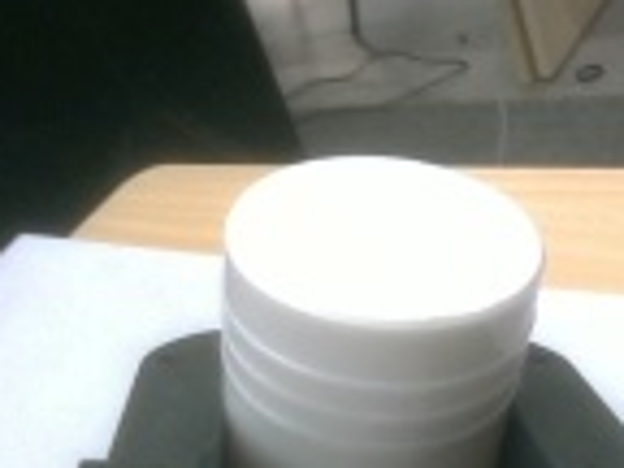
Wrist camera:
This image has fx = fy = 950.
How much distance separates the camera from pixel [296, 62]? Its depth is about 2.31m.
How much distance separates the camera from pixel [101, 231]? Its depth is about 0.55m.
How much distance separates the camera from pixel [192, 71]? Its depth is about 1.34m.
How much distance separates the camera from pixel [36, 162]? Its depth is about 1.18m.
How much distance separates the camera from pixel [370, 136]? Its depth is about 1.91m.
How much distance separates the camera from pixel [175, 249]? Its depth is about 0.50m.
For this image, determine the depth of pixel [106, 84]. It's 1.27m away.
